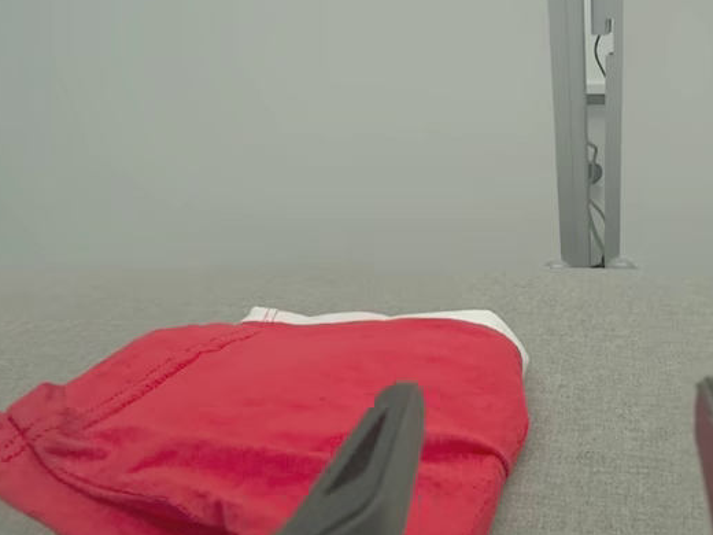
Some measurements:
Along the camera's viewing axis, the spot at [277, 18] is 80.5 cm out.
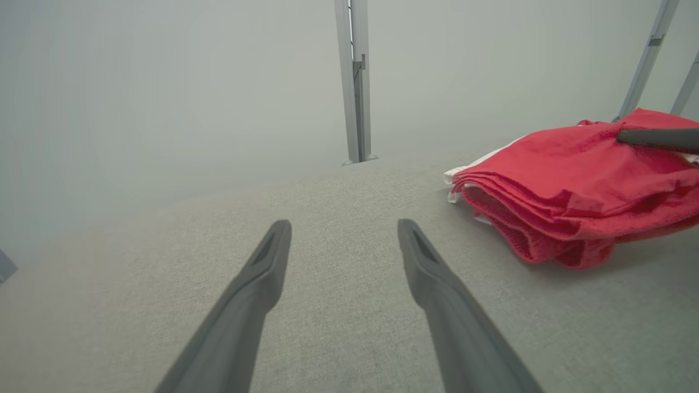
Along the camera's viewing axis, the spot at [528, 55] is 74.1 cm out.
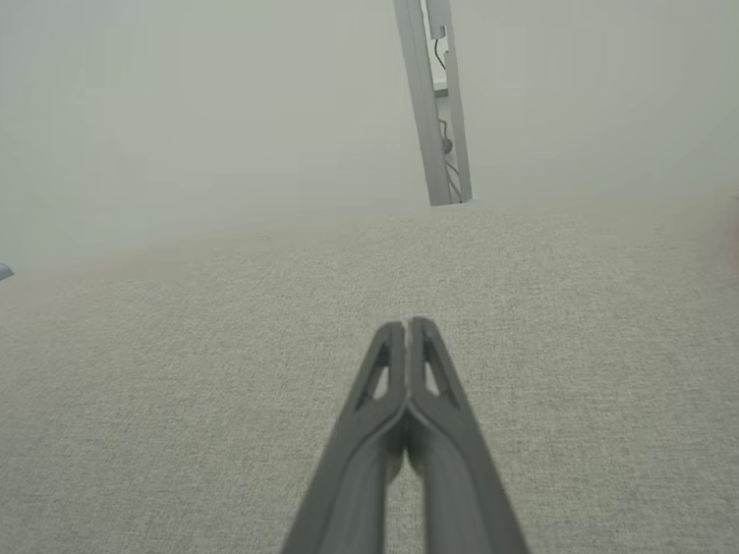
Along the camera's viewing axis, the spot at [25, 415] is 31.2 cm out.
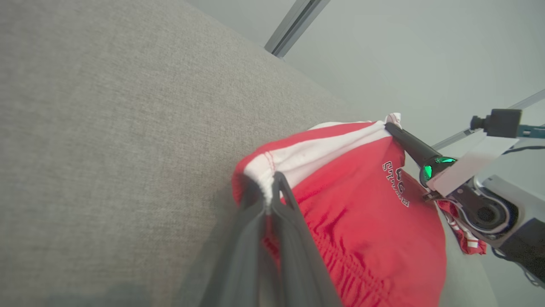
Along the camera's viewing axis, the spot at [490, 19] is 56.1 cm out.
